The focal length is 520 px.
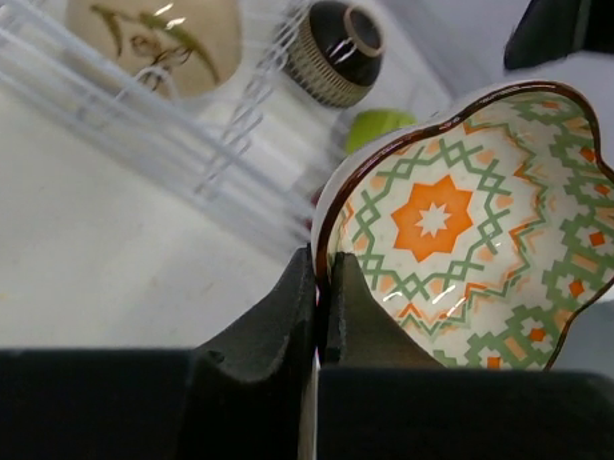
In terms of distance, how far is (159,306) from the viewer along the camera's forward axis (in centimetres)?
37.9

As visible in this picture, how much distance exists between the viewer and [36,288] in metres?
0.333

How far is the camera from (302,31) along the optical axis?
480 mm

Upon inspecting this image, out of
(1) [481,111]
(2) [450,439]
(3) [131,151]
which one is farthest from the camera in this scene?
(3) [131,151]

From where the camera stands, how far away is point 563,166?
157 mm

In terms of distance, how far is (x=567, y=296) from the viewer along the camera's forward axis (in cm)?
16.5

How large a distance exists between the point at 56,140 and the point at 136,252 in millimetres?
92

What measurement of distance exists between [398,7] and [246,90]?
33.9cm

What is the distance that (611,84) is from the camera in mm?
664

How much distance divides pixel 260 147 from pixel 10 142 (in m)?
0.199

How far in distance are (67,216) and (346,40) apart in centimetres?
28.0

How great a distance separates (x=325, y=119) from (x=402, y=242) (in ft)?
1.287

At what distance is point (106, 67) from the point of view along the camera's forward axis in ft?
0.892

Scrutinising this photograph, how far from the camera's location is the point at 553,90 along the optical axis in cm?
13.6

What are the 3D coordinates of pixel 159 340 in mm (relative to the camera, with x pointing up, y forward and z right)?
(-76, 373, -100)

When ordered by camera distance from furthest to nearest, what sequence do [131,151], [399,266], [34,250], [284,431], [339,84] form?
[339,84] → [131,151] → [34,250] → [399,266] → [284,431]

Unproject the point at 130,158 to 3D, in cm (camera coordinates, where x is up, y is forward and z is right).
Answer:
(5.3, 39.3, -12.9)

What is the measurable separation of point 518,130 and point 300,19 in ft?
1.247

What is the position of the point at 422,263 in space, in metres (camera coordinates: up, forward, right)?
(-0.011, 0.172, 0.038)

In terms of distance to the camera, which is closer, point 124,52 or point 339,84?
point 124,52

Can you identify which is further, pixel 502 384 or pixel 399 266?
pixel 399 266

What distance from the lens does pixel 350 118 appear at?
22.40 inches
